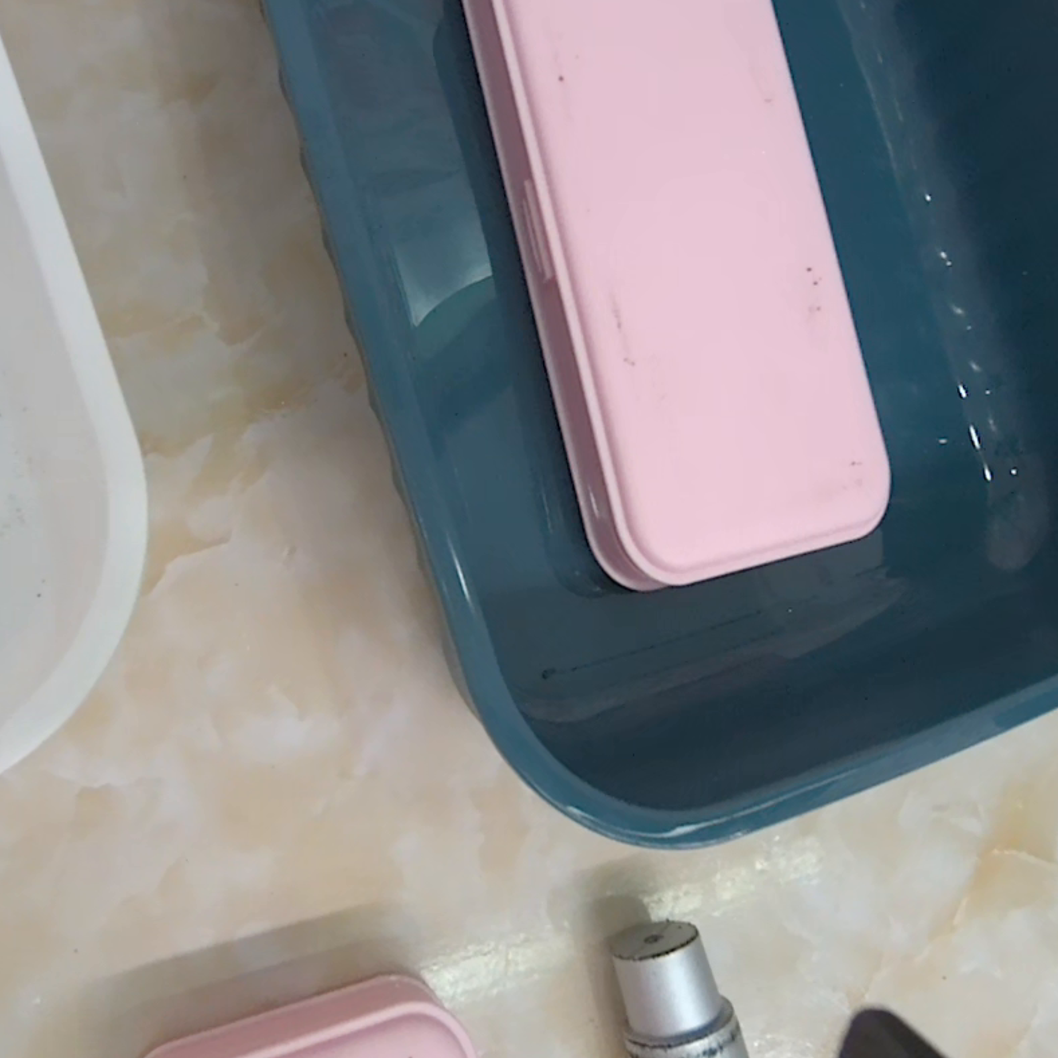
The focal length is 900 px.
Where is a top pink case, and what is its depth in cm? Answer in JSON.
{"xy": [649, 132], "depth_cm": 24.9}
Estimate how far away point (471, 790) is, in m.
0.259
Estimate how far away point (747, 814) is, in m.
0.198
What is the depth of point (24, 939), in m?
0.227
